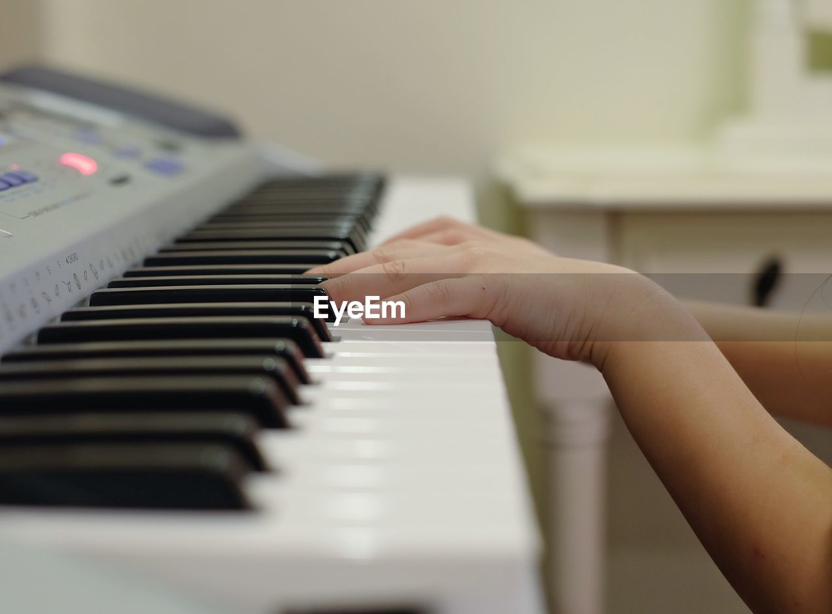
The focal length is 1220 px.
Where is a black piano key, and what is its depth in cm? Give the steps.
Pixel: (184, 331)
Edge pixels: (40, 331), (317, 336)
Apparent span = sqrt((317 - 40)**2 + (336 - 331)**2) = 277 px
True span ~ 8.2 cm
Distance = focal length * true span / apparent span = 1220 * 8.2 / 277 = 36.1 cm
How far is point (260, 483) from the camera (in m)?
0.286
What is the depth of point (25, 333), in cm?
36.0
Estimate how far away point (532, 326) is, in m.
0.415
